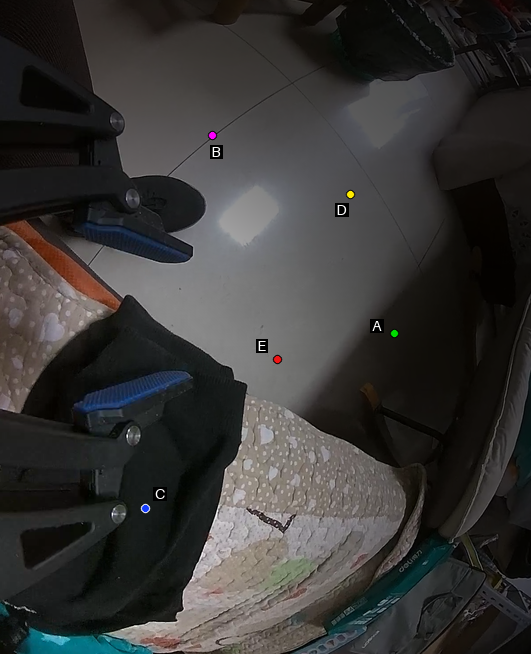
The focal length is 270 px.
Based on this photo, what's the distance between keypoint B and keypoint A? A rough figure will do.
Around 66 centimetres.
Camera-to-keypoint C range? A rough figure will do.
Around 13 centimetres.
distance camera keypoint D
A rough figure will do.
Around 55 centimetres.
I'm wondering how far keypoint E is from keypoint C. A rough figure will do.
Around 46 centimetres.
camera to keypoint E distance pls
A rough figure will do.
Around 57 centimetres.
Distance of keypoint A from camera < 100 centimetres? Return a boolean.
True
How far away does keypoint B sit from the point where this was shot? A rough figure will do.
Around 40 centimetres.
